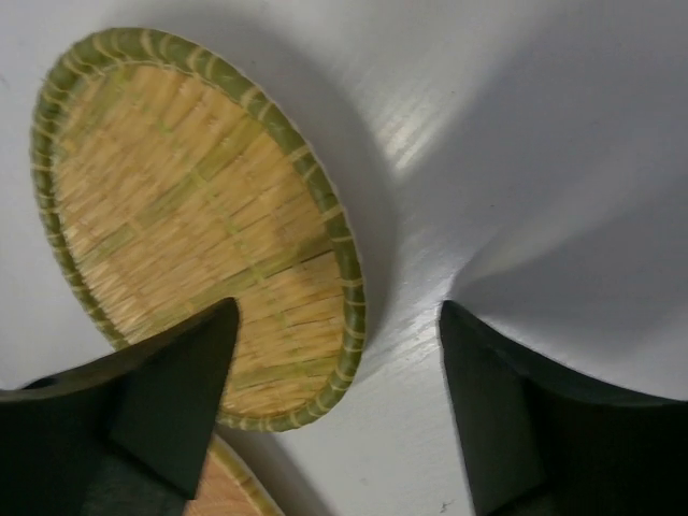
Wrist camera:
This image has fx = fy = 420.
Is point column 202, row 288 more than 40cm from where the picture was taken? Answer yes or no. No
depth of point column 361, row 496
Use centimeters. Relative to the camera, point column 361, row 496 sits at a depth of 22.2cm.
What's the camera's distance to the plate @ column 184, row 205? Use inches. In camera coordinates, the plate @ column 184, row 205 has a depth of 6.8in.
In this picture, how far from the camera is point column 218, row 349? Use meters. Point column 218, row 349 has a depth from the camera of 0.127m.
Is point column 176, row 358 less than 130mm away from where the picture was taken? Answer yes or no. Yes
